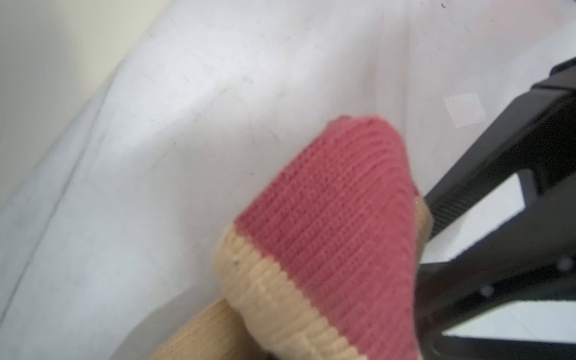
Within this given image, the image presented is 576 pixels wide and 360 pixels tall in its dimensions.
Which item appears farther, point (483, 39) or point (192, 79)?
point (483, 39)

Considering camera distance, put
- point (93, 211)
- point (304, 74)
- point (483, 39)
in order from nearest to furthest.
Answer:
point (93, 211), point (304, 74), point (483, 39)

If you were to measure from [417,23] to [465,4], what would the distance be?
0.06 meters

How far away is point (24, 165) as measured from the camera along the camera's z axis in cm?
8.2

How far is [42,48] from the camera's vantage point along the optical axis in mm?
67

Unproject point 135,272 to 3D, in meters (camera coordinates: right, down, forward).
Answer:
(-0.046, 0.026, 0.091)

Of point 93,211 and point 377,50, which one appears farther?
point 377,50

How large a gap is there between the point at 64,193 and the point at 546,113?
14.0 centimetres

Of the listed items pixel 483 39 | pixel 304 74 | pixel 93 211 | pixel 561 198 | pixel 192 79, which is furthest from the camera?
pixel 483 39

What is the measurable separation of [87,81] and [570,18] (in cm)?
37.9

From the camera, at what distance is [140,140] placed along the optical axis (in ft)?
0.33

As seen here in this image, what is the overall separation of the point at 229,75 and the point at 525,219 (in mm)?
104

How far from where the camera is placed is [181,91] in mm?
111

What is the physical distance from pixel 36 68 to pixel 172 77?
0.05 meters

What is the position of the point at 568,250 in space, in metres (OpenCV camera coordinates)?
(0.053, 0.012, 0.057)

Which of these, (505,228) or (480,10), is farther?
(480,10)

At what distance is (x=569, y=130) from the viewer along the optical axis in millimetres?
86

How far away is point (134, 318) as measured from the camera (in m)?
0.09

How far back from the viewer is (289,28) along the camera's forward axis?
0.14 m

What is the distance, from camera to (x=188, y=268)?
0.10 metres

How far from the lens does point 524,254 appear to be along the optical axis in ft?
0.20

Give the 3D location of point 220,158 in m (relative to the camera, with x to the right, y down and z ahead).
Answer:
(-0.025, -0.007, 0.110)

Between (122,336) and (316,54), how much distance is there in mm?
127
